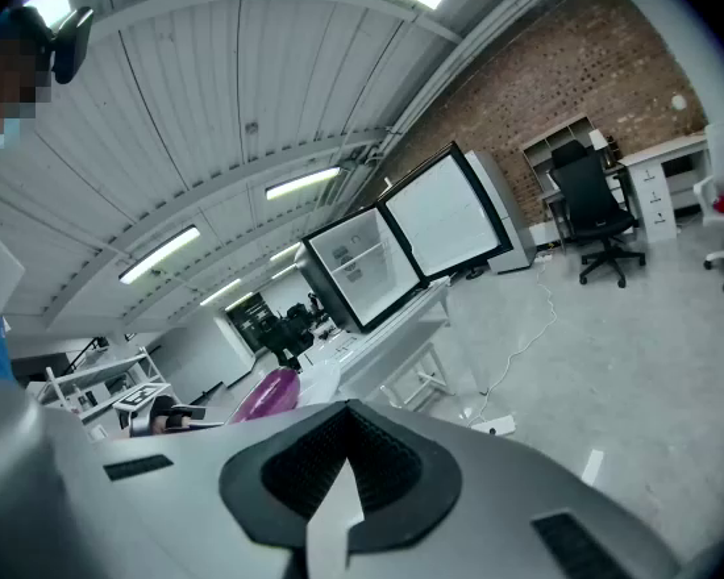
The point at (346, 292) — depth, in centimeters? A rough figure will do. 102 cm.
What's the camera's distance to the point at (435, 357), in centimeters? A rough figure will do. 114 cm.
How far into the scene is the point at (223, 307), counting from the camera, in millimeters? 3919 mm.
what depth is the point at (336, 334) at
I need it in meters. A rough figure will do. 1.10 m.
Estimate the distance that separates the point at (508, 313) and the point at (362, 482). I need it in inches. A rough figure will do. 79 in.
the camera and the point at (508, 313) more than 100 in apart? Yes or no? No.
